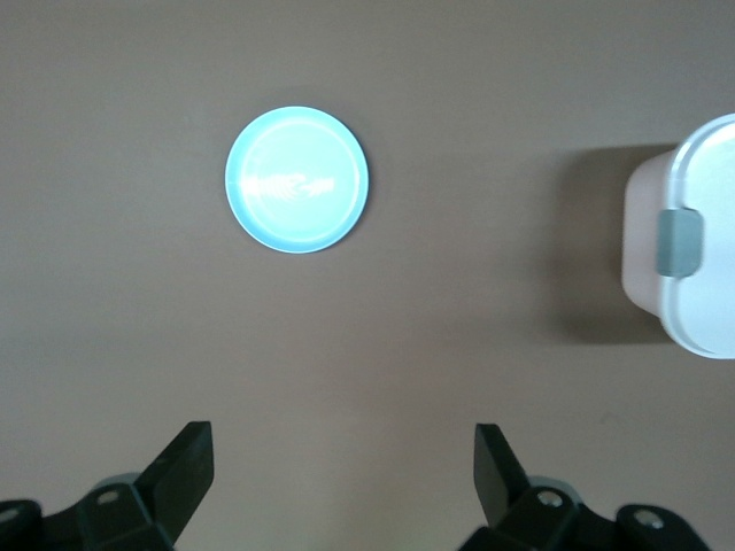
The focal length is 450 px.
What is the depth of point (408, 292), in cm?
60.0
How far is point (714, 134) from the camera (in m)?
0.406
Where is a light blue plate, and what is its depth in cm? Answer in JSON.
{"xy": [296, 167], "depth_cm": 57.8}
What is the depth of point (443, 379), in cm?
61.5
